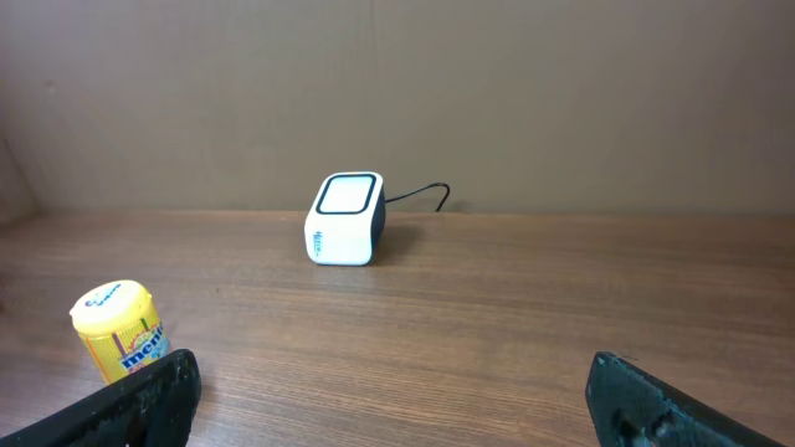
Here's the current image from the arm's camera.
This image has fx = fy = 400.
fingertips → the can: 0.317m
tool tip to the white barcode scanner: 0.420m
